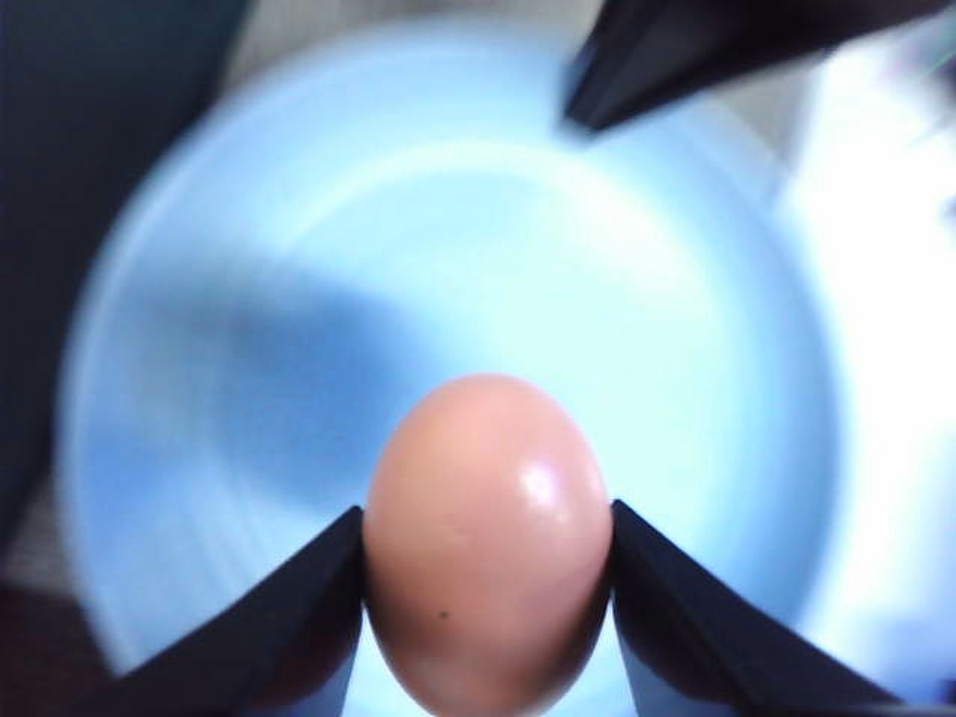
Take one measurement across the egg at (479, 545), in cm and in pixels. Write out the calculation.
Real size ≈ 3.7 cm
Opposite edges: (365, 545), (608, 545)
Size in the image = 608 − 365 = 243 px
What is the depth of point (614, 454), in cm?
24.7
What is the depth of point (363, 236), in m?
0.238
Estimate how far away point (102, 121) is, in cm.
22.3
